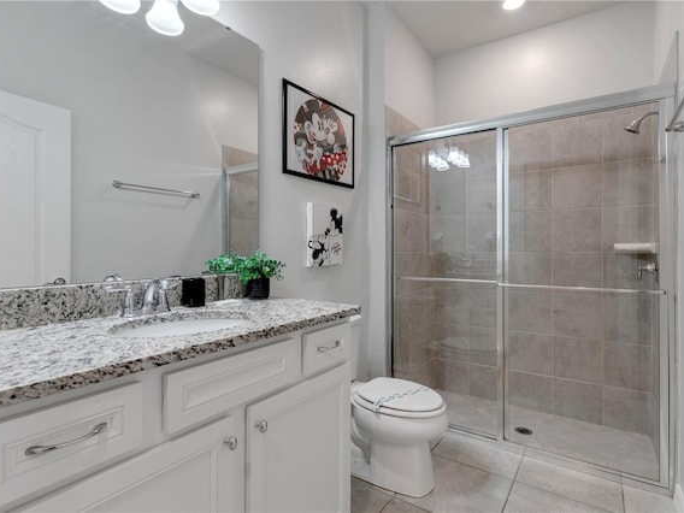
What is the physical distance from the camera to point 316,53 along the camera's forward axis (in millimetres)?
2045

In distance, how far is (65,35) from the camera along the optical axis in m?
1.15

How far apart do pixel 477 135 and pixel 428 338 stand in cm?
148

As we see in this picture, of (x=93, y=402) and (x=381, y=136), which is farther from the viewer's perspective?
(x=381, y=136)

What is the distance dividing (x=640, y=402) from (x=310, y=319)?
85.9 inches

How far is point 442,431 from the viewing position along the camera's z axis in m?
1.63

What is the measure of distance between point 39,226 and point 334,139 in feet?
4.86

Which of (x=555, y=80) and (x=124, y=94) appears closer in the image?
(x=124, y=94)

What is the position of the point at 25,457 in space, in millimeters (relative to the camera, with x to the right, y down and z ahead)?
(-523, 332, 622)

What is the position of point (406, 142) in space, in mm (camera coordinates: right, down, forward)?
(440, -773, 2461)

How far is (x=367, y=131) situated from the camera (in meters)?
2.49

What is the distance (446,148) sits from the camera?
252cm

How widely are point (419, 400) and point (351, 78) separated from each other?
6.35 ft

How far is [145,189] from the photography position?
1351mm

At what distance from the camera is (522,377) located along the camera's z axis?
2.45 meters

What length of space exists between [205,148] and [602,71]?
2.66 m

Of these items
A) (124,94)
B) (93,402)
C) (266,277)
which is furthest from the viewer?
(266,277)

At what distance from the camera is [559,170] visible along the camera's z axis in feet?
7.79

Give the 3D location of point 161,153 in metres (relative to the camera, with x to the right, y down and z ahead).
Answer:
(-0.68, -0.39, 1.41)

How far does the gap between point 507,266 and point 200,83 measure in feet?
6.24

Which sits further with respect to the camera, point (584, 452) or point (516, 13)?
point (516, 13)

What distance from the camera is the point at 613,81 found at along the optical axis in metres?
2.41

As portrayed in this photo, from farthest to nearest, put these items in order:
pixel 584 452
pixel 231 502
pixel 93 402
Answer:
pixel 584 452, pixel 231 502, pixel 93 402
